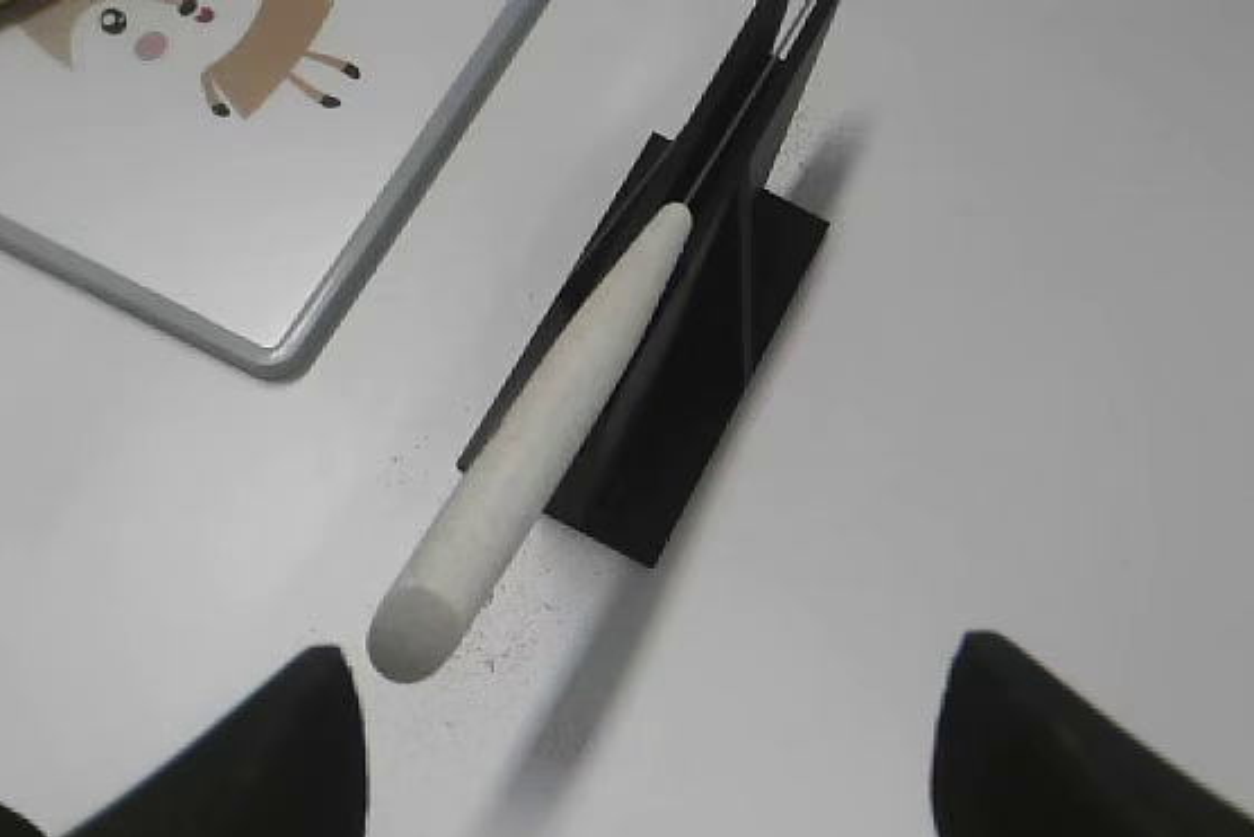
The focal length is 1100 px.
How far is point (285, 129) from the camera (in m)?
0.40
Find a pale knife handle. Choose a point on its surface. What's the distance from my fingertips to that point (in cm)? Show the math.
Where the fingertips would meet: at (659, 732), depth ≈ 12.1 cm
Pale knife handle: at (447, 580), depth ≈ 22.5 cm
Forward = object depth − fingertip depth = 22.5 − 12.1 = 10.4 cm
Right of the fingertips ≈ -4.4 cm
Down from the fingertips ≈ -0.9 cm
Total distance = √(forward² + right² + down²) = √(10.4² + (-4.4)² + (-0.9)²) = 11.3 cm
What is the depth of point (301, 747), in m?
0.10
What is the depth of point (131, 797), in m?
0.09
